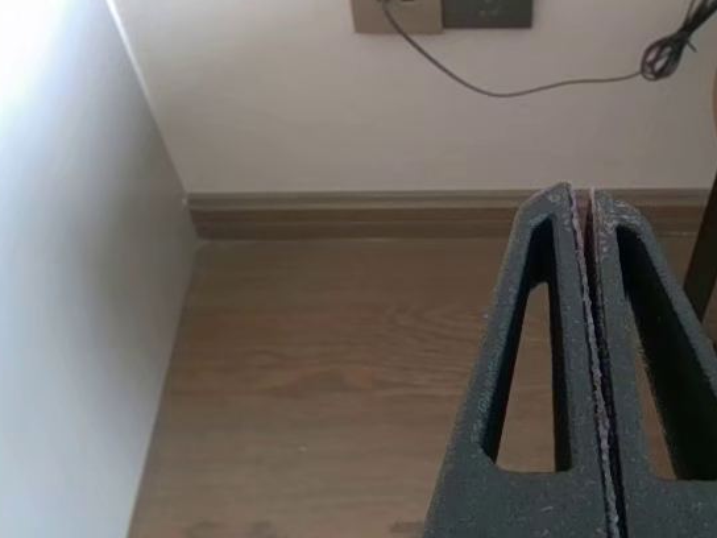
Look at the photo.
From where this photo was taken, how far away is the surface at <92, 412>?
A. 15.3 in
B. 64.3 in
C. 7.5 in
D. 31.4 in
D.
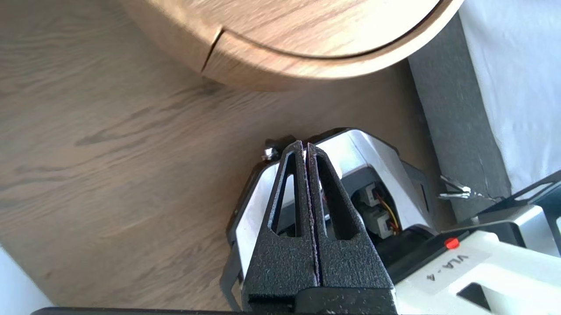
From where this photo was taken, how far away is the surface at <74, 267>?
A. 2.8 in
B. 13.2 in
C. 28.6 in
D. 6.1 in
C.
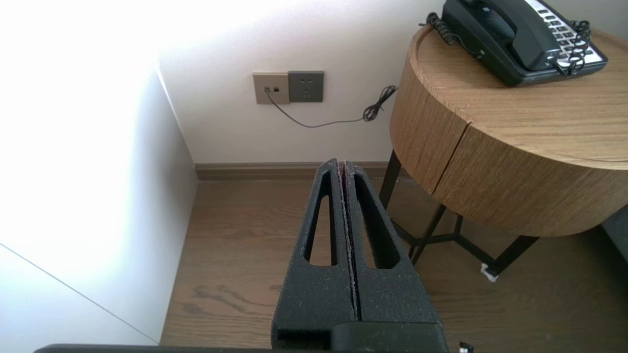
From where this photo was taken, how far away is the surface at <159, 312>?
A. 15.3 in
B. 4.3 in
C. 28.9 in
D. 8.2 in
C.
